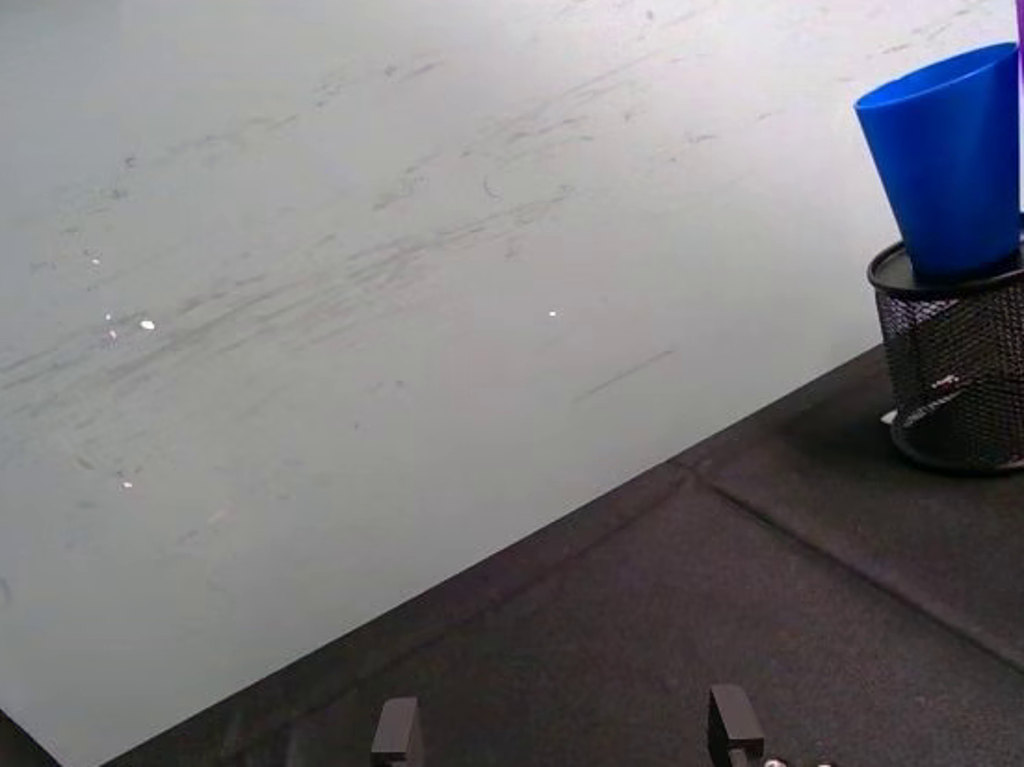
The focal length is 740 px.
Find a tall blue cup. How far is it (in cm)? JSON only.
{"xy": [939, 125], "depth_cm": 29.4}
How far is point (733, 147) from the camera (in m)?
0.705
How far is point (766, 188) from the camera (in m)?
0.730
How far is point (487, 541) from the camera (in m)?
0.765
